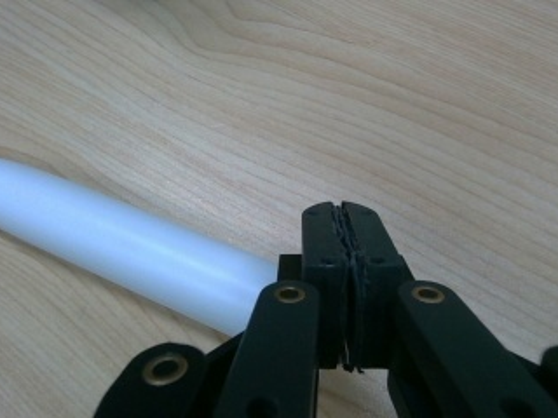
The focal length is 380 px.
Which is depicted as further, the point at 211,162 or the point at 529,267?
the point at 211,162

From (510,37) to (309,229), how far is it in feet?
0.49

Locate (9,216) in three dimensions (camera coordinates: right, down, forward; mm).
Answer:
(-95, 3, 140)

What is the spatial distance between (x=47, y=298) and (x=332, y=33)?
16.0 cm

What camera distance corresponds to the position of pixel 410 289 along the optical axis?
7.1cm

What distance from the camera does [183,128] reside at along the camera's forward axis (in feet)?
0.53

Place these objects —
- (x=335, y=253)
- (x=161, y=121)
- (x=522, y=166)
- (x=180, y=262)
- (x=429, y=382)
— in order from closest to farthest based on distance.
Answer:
(x=429, y=382), (x=335, y=253), (x=180, y=262), (x=522, y=166), (x=161, y=121)

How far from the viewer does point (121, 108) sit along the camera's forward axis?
17.0cm

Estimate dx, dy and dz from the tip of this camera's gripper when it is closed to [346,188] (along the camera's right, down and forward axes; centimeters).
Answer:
(0.9, -1.4, 3.2)

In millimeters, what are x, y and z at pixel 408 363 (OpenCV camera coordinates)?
(23, 28, 66)

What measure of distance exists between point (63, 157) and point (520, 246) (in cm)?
18.0

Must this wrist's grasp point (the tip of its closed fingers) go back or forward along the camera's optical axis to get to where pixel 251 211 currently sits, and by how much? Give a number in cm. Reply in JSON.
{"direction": "forward", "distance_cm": 3.2}

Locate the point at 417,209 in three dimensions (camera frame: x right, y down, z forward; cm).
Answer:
(5.1, 0.0, 13.7)

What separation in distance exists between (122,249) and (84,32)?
12.9cm

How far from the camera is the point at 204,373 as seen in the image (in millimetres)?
56

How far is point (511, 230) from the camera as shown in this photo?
13.0 cm

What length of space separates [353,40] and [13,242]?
6.44 inches

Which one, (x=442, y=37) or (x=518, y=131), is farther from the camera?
(x=442, y=37)

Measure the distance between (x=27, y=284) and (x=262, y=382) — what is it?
0.407 ft

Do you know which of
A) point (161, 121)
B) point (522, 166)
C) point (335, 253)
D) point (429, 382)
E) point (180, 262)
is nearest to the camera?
point (429, 382)

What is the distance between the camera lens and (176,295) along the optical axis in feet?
0.38

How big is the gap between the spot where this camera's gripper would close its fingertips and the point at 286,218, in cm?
3.2

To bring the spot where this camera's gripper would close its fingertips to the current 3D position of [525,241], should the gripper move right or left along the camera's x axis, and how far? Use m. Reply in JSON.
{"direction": "right", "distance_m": 0.071}

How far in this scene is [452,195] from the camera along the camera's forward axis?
138mm

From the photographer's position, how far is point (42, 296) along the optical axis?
137 millimetres

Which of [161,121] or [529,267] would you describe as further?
[161,121]

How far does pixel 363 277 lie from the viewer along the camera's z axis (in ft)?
0.25
